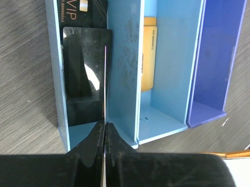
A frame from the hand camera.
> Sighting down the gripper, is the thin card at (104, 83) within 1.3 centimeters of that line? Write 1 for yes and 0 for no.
0
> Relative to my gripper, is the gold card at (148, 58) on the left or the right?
Pretty sure it's right.
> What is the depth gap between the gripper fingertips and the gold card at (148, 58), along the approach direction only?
4.8 inches ahead.
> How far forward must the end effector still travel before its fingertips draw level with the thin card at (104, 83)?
That'd be 3.0 inches.
